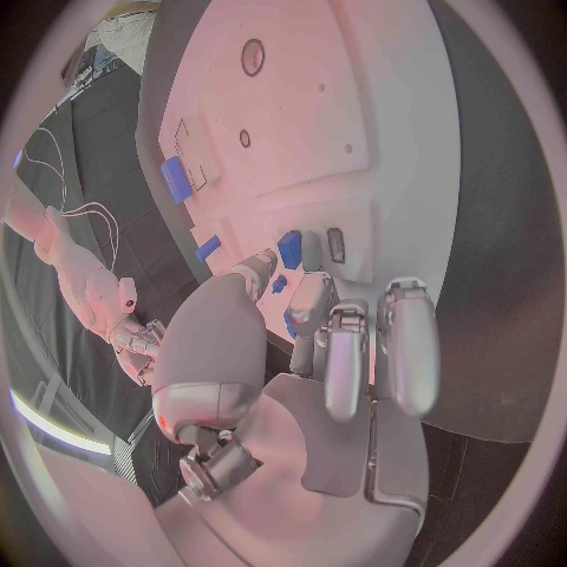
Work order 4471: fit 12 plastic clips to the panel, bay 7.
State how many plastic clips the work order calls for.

12 clips

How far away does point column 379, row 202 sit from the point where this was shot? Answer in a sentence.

In camera coordinates, point column 379, row 202 has a depth of 80 millimetres.

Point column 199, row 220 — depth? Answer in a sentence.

Point column 199, row 220 is at a depth of 258 millimetres.

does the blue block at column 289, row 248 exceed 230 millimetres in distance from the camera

No

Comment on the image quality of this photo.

The image is hazy and washed out with a pinkish tint, strong fisheye distortion and dark corners.

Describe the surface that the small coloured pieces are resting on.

a pale, pinkish-white moulded panel

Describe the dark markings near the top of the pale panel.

dark oval outlines and small dots

